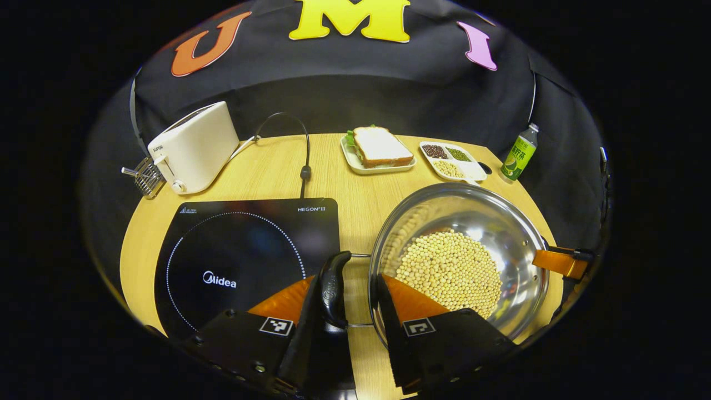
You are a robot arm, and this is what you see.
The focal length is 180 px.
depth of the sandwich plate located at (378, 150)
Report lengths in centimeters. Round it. Approximately 33 cm.
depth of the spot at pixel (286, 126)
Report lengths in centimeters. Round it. Approximately 46 cm.
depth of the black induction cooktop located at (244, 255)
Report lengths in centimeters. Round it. Approximately 16 cm.
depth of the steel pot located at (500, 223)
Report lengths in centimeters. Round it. Approximately 20 cm.
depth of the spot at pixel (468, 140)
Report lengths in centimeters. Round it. Approximately 51 cm.
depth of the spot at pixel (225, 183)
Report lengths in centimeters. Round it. Approximately 29 cm.
